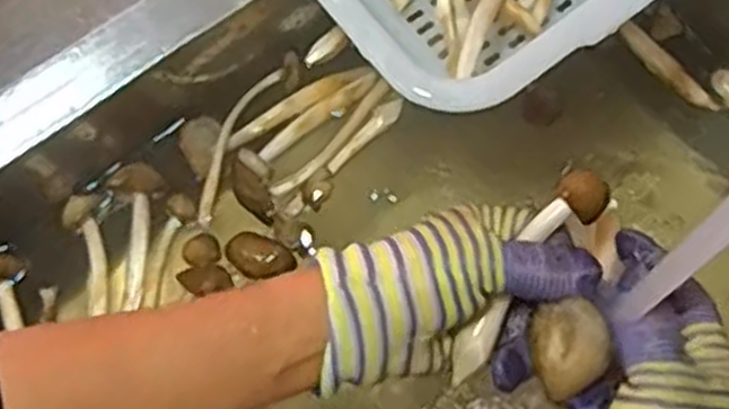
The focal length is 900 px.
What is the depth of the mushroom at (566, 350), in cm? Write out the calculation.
Opposite edges: (566, 298), (566, 403)
Real span: about 4.6 cm
Span in pixels = 403 - 298 = 105 px
Distance from the camera = focal length * real span / span in pixels = 900 * 4.6 / 105 = 39.4 cm
